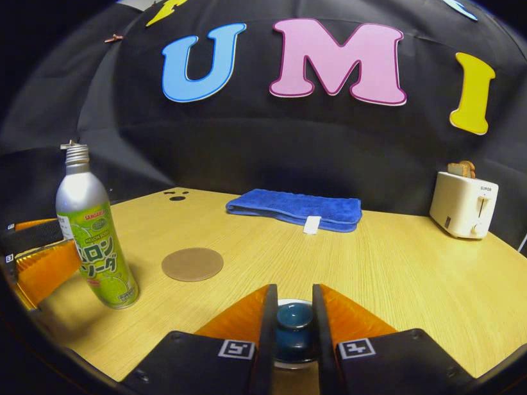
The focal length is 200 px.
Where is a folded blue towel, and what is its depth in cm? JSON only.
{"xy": [295, 210], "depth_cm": 53.9}
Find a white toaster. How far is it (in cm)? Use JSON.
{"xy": [464, 203], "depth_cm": 37.7}
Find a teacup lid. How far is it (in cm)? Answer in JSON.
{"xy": [293, 324], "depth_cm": 10.2}
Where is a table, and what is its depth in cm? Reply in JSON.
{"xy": [427, 283], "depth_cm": 24.4}
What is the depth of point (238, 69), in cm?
46.7
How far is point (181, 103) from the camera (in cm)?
54.0
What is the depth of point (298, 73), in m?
0.455
